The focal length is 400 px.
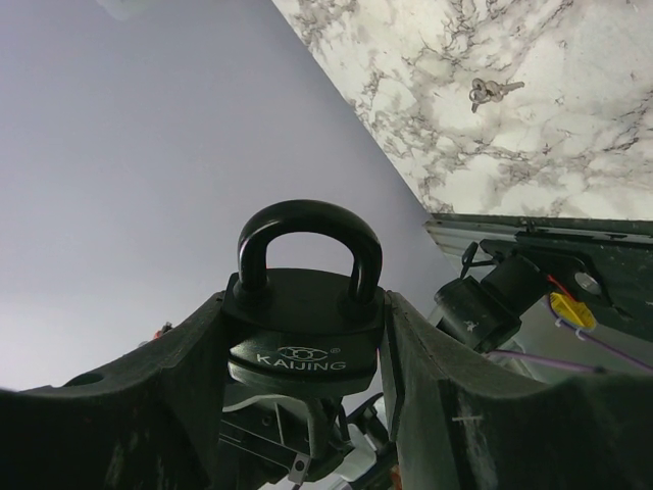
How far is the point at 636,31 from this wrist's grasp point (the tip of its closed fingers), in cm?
23.3

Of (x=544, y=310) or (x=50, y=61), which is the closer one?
(x=544, y=310)

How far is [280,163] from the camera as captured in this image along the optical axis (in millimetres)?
713

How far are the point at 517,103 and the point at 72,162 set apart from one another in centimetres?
66.8

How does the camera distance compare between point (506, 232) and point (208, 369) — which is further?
point (506, 232)

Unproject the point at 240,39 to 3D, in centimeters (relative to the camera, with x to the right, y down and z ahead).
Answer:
(-15.3, -35.8, 68.1)

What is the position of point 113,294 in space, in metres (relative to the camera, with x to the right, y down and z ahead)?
(-0.374, 0.081, 0.687)

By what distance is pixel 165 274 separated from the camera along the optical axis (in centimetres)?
69.8

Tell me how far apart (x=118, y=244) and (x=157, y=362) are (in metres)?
0.681

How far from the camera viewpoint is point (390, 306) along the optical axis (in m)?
0.128

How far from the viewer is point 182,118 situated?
2.225 ft

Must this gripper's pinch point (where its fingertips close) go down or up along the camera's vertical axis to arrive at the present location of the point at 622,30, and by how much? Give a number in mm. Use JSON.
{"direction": "up", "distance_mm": 142}

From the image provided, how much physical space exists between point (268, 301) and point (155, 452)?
2.33 inches

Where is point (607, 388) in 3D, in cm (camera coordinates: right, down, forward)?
(2.3, 1.2, 3.3)

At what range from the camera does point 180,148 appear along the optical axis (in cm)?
68.2

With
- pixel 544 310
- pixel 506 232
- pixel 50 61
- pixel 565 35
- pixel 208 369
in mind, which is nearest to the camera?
pixel 208 369

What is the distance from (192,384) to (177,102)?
0.684 meters

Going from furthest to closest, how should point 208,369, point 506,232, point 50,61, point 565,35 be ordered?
point 50,61 > point 506,232 > point 565,35 > point 208,369

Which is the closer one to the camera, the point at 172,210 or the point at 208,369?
the point at 208,369

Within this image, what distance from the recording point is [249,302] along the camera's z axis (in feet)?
0.415

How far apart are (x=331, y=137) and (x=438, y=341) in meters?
0.668

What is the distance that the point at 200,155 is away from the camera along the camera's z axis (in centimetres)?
68.9

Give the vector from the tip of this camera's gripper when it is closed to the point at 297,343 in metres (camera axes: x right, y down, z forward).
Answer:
(-0.004, 0.010, -0.028)

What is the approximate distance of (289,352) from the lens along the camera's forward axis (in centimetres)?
12.4

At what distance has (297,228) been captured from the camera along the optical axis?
10.3cm

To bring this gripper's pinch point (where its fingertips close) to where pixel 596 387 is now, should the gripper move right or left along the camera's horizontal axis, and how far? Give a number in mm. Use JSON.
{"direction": "right", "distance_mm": 29}

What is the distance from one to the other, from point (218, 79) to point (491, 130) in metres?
0.488
